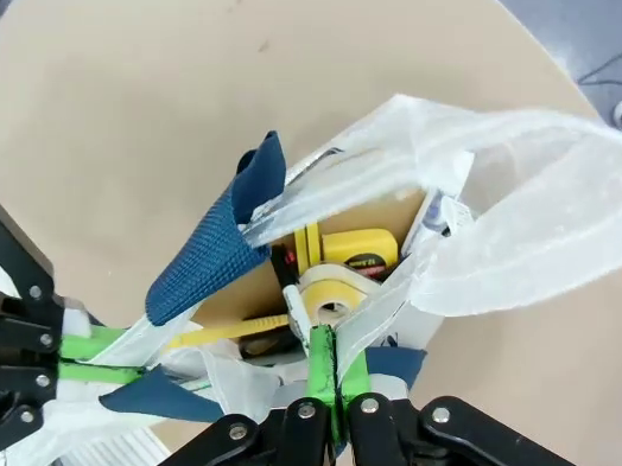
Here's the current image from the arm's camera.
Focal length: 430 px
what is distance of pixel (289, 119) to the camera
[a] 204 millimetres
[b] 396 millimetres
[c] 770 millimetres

[b]

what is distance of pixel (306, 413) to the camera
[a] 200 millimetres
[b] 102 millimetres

[b]

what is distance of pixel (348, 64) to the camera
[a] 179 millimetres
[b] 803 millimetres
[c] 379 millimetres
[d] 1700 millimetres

[c]

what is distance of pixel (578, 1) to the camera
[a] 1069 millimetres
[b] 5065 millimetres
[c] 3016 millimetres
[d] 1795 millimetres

[a]

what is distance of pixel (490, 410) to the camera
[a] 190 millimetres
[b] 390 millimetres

[b]

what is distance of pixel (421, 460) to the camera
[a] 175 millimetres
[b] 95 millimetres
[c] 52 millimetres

[b]

